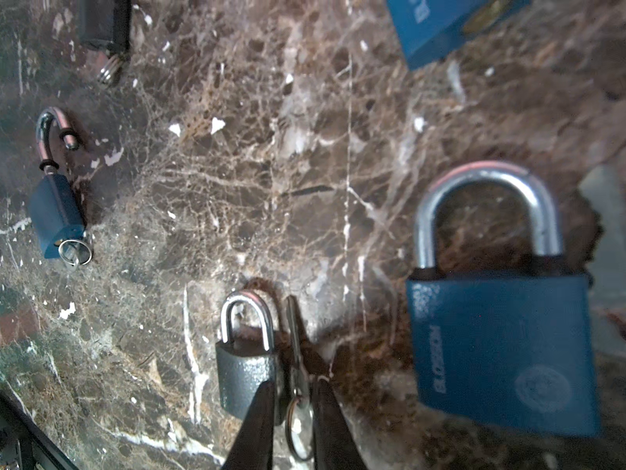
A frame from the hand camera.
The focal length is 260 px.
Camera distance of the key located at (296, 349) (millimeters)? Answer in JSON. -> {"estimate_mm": 106}
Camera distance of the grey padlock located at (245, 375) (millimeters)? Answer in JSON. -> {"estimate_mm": 103}
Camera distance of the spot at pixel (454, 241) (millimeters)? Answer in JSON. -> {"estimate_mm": 81}
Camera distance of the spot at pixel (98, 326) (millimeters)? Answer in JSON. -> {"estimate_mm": 175}
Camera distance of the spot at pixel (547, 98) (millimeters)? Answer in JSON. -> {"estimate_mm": 72}
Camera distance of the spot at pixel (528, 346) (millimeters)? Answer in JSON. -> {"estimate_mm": 65}
